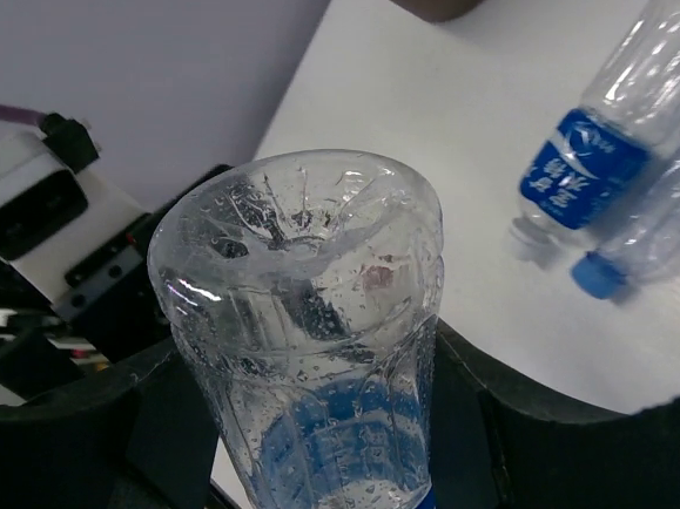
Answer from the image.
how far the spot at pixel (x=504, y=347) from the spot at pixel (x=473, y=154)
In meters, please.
around 0.189 meters
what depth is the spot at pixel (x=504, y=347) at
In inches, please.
around 15.6 inches
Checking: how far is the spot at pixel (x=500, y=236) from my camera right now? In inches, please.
around 16.4 inches
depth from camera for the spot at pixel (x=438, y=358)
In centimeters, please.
around 10.0 centimeters
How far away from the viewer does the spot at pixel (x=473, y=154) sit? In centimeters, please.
around 45.5 centimeters
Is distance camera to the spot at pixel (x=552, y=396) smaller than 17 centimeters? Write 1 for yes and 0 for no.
1
